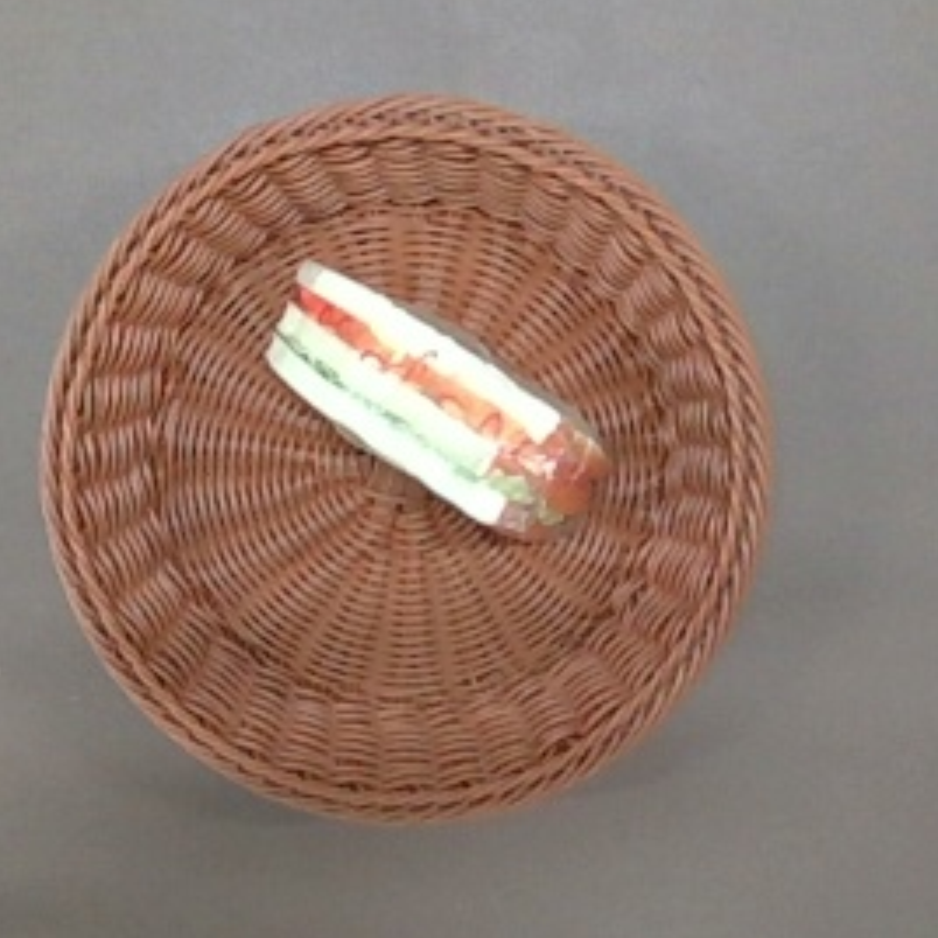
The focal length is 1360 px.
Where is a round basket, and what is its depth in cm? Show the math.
Location: (176, 589)
Opposite edges: (150, 717), (662, 205)
Apparent size = √((662 - 150)² + (717 - 205)²) = 724 px
Physical size ≈ 29.3 cm
Depth = focal length × physical size / apparent size = 1360 × 29.3 / 724 = 55.0 cm
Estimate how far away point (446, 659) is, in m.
0.604
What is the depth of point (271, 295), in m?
0.579
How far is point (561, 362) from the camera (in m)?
0.578
